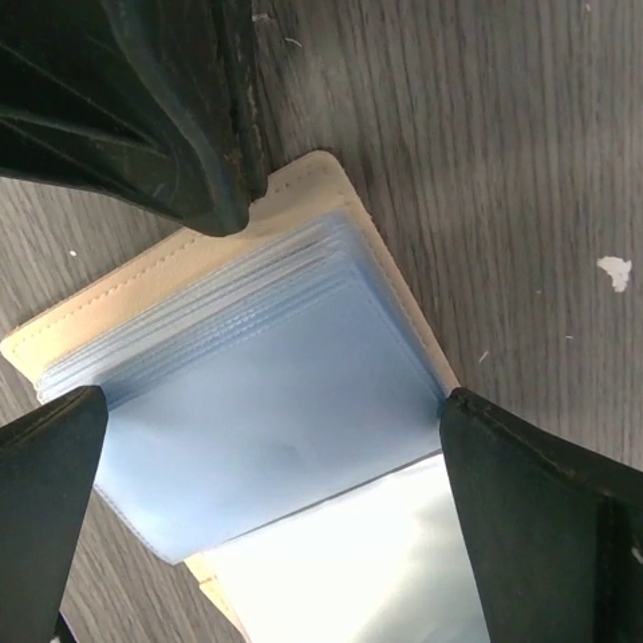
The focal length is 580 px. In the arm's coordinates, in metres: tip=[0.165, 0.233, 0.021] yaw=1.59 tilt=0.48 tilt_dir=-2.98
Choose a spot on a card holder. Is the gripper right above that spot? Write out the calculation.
Card holder: pixel (260, 355)
Where the gripper would land: (267, 398)
Offset right in the image ≈ -0.001 m
Offset up in the image ≈ 0.015 m
Image right, in the arm's axes = (cos(yaw), sin(yaw)) = (cos(1.59), sin(1.59)) = (-0.019, 1.000)
Image up, in the arm's axes = (-sin(yaw), cos(yaw)) = (-1.000, -0.019)
Move = offset right × image right + offset up × image up = -0.001 × (-0.019, 1.000) + 0.015 × (-1.000, -0.019) = (-0.015, -0.001) m
Goal = tip + move = (0.165, 0.233) + (-0.015, -0.001) = (0.150, 0.232) m
Length of the move = √((-0.015)² + (-0.001)²) = 0.015 m
Lined up (within 0.02 m)? 0.015 < 0.02, so yes
